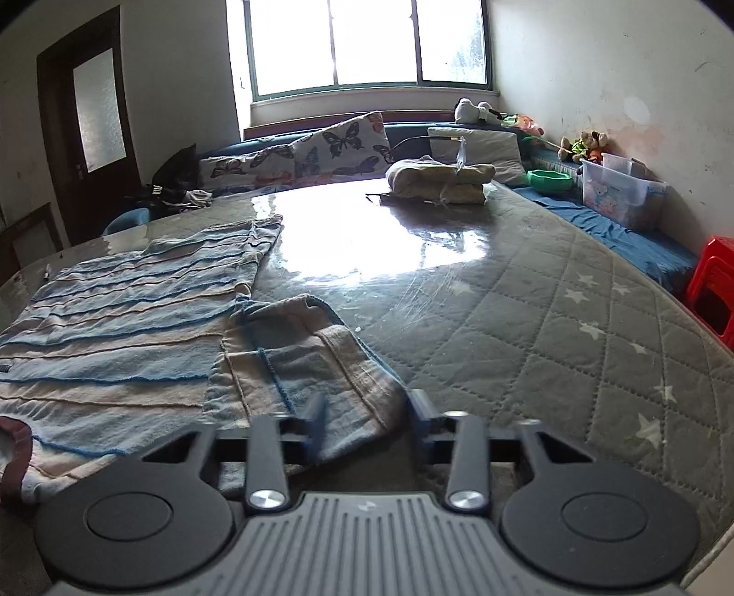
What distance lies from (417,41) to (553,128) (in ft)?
4.442

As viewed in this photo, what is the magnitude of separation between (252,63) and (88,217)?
183.6 centimetres

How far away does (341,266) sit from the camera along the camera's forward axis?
12.34 inches

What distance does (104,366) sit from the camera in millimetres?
200

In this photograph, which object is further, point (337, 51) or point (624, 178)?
point (337, 51)

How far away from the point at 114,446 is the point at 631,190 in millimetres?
1732

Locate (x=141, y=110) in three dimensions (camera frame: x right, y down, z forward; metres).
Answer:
(-1.502, -1.378, 1.567)

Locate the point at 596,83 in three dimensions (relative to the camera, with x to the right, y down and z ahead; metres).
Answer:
(1.313, -1.346, 1.266)

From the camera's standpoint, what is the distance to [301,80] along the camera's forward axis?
7.439ft

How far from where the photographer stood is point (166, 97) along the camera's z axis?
5.148ft

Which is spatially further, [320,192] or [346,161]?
[346,161]

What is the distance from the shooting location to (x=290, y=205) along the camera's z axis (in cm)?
50.7

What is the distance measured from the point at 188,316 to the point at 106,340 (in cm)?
8.9

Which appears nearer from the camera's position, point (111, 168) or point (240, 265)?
point (240, 265)

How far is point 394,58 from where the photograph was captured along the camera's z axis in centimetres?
222.6

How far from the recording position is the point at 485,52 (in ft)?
7.176

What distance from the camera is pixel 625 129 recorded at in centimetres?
120.8

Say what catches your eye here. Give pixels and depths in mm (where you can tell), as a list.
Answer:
- clear bin [620, 192]
- folded beige garment [440, 180]: 453 mm
- shirt [128, 316]: 271 mm
- red stool [710, 284]
